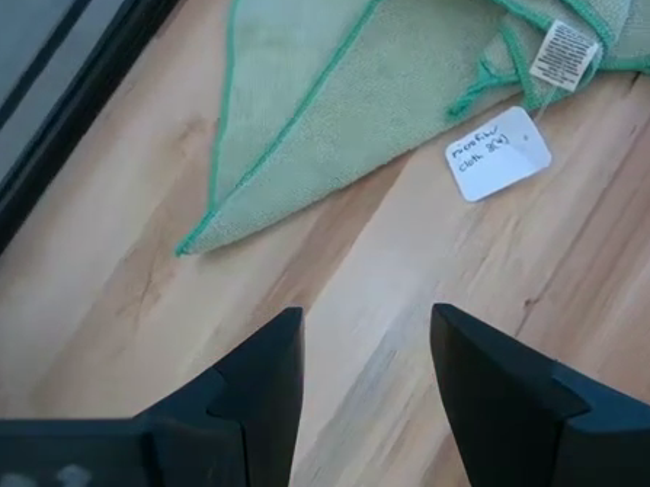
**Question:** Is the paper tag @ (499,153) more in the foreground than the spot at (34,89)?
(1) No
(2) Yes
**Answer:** 2

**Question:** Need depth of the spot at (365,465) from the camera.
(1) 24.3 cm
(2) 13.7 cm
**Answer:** 1

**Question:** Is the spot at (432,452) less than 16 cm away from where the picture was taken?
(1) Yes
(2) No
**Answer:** 2

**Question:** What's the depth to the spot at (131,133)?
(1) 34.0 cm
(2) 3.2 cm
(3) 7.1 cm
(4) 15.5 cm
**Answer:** 1

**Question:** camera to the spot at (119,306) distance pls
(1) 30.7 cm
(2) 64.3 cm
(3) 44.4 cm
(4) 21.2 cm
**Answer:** 1

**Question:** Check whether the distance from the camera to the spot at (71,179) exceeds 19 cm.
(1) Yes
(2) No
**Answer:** 1

